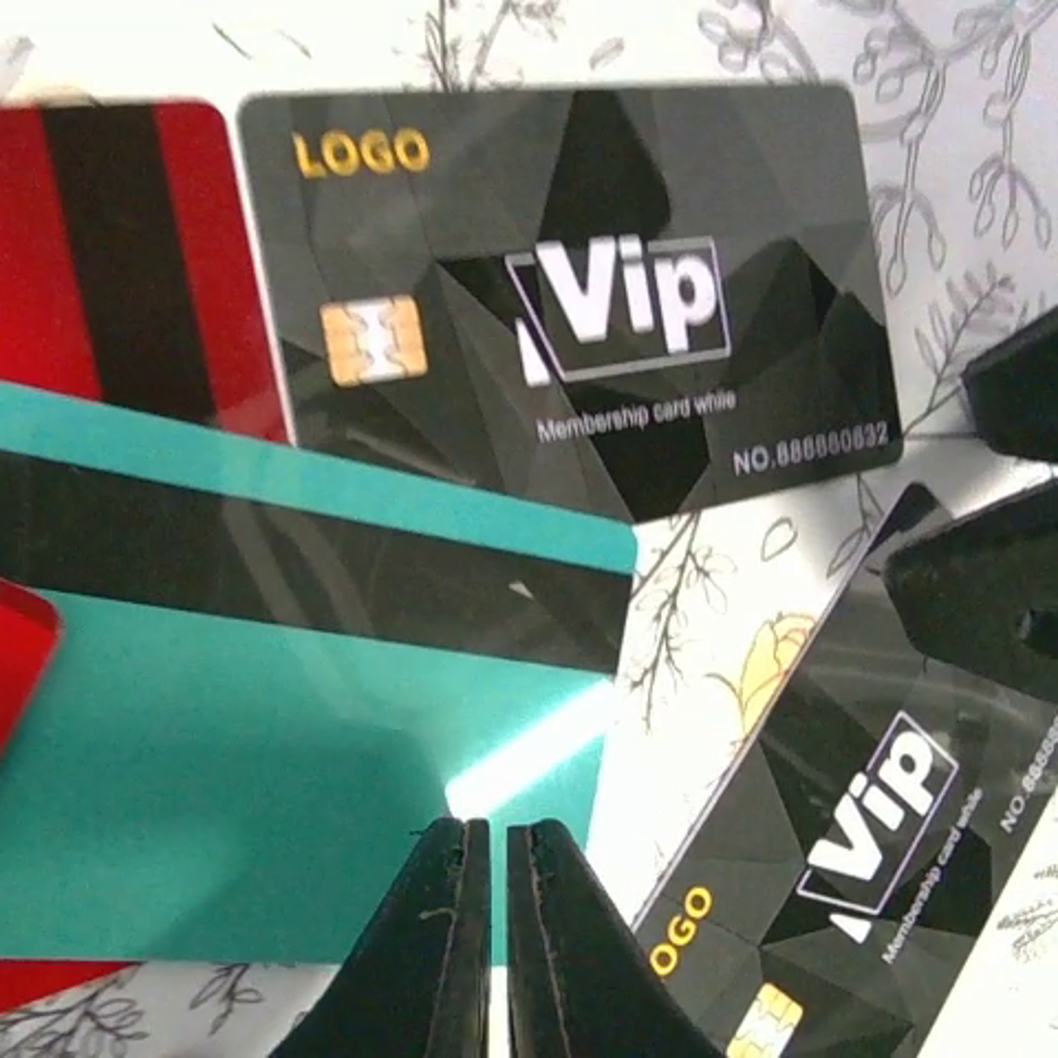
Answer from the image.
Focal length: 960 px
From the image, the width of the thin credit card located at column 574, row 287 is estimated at 5 centimeters.
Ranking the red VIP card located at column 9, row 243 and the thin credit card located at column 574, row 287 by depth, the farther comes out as the thin credit card.
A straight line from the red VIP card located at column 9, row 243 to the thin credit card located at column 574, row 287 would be 6 centimeters long.
